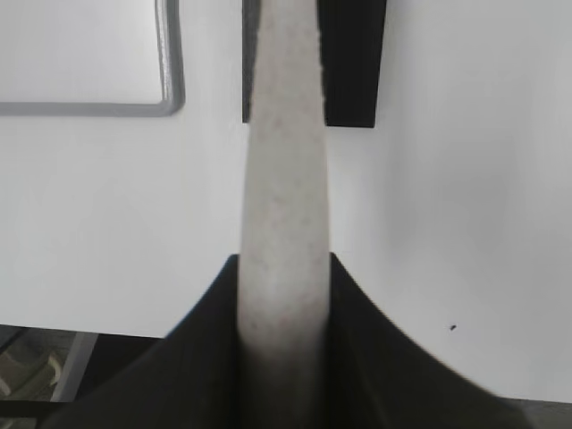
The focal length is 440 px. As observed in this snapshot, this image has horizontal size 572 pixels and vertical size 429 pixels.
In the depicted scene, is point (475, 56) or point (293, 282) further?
point (475, 56)

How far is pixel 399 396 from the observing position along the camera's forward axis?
62 millimetres

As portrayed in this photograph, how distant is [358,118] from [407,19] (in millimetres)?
57

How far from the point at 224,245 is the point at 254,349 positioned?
205mm

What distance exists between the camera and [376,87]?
24.7 centimetres

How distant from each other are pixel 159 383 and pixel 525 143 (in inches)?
9.83

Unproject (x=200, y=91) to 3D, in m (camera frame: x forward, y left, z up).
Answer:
(0.259, 0.051, 0.063)

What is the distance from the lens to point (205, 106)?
26.1cm

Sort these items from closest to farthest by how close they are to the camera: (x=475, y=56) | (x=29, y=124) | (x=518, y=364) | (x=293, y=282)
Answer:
(x=293, y=282), (x=475, y=56), (x=29, y=124), (x=518, y=364)

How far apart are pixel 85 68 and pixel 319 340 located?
23.1 centimetres

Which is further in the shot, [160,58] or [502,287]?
[502,287]

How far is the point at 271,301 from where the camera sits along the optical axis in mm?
88

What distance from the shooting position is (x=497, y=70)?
24.1 centimetres

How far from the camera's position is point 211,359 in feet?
0.237

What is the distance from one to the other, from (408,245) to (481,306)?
0.213ft

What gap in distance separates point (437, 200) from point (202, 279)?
16.2 cm

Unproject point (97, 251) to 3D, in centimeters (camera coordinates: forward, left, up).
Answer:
(30.0, 12.9, -3.6)

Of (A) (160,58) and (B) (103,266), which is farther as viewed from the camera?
(B) (103,266)

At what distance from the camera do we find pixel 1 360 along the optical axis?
115.8 cm

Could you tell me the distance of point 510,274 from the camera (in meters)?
0.280

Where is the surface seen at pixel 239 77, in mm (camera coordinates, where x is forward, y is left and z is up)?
(254, 28, 70)

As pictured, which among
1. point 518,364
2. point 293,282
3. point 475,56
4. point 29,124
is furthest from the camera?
point 518,364

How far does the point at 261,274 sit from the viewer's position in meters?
0.089
